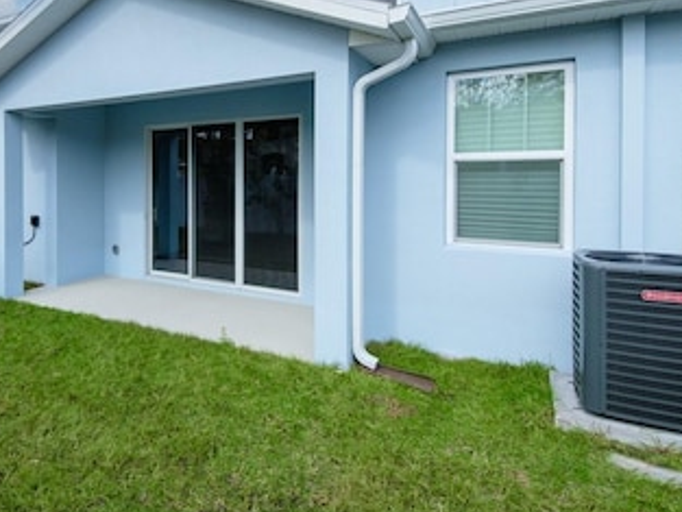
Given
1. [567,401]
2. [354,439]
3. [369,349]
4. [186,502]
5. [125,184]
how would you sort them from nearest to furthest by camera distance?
[186,502] → [354,439] → [567,401] → [369,349] → [125,184]

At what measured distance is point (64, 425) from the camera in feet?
12.3

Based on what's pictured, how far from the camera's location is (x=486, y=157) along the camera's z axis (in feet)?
18.1

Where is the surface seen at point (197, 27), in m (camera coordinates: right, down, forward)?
(-1.47, -2.35, 5.27)

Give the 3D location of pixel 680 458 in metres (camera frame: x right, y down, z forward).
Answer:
(2.00, 1.20, 4.24)

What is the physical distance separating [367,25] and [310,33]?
654 mm

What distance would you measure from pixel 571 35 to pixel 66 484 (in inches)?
204

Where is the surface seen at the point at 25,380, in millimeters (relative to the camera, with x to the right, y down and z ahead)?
(-2698, 1076, 4403)

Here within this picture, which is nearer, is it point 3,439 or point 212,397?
point 3,439

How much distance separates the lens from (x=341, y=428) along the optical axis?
417 centimetres

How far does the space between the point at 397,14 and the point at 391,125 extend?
4.94 ft

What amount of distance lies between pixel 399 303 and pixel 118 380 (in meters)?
2.84

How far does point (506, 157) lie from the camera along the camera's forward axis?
5.45 metres

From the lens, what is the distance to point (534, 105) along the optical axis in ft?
17.6

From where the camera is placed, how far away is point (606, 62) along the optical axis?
509 centimetres

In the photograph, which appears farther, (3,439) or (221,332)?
(221,332)

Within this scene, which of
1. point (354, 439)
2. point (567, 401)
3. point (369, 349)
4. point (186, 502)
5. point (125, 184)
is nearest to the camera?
point (186, 502)

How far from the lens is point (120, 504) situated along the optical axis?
3.02 m

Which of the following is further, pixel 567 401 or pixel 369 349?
pixel 369 349

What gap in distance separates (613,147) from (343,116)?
220 centimetres

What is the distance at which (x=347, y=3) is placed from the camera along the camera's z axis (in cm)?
445

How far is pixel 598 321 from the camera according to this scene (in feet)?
14.8

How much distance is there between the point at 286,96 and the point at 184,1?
196 cm
